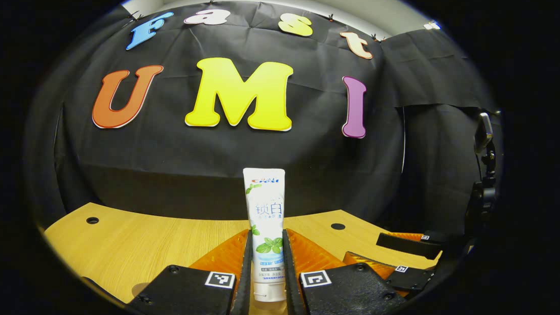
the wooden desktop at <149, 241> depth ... 9.5 in
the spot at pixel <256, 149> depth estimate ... 19.4 in
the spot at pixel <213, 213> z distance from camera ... 17.6 in
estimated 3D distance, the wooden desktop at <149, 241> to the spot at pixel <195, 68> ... 24.1 in
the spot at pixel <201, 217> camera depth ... 17.1 in
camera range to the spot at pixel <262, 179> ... 5.1 in
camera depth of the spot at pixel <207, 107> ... 17.2 in
